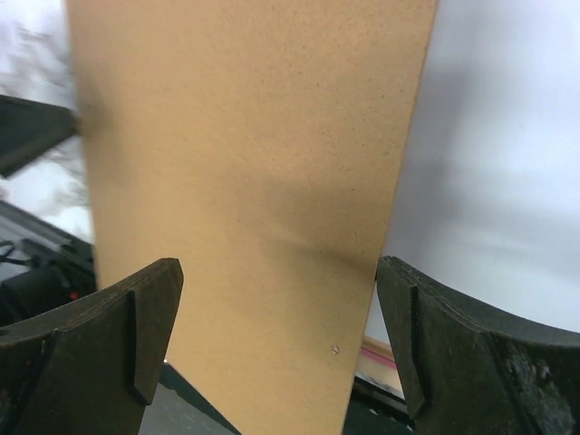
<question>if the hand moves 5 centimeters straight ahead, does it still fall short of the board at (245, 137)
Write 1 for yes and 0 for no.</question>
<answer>1</answer>
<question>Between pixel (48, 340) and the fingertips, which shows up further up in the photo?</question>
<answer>the fingertips</answer>
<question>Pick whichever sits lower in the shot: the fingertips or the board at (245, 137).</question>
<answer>the fingertips</answer>
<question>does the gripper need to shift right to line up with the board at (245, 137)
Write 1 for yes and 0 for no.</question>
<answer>0</answer>
